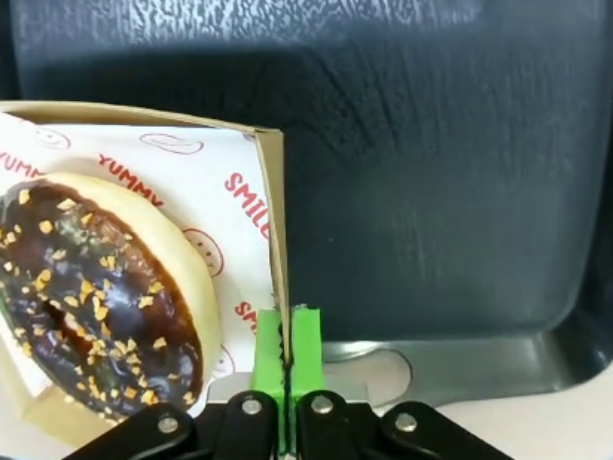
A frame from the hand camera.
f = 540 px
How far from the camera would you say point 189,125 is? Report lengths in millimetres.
Point 189,125 sits about 134 mm away.
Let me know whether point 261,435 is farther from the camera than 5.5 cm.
Yes.
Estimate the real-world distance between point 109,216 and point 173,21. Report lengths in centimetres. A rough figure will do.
Somewhere around 9 cm.
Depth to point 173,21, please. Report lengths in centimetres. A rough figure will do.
19 cm, roughly.
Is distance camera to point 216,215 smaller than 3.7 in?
No.
